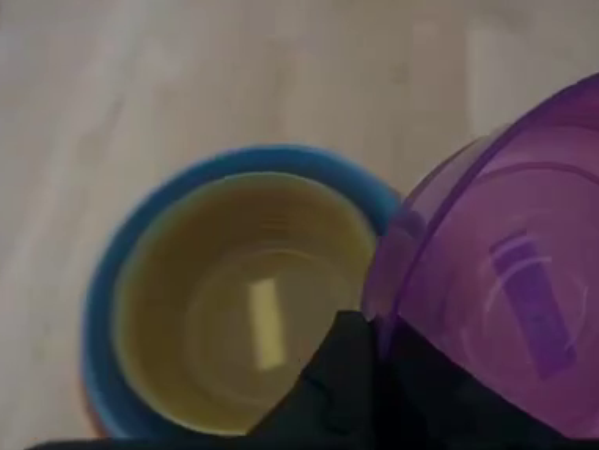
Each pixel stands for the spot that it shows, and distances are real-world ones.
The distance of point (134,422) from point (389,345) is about 0.154 m.
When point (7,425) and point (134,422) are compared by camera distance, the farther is point (7,425).
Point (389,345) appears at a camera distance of 0.086 m.
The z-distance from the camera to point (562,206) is 0.132 m.
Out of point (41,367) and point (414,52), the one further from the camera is point (414,52).
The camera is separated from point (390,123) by 0.352 m.
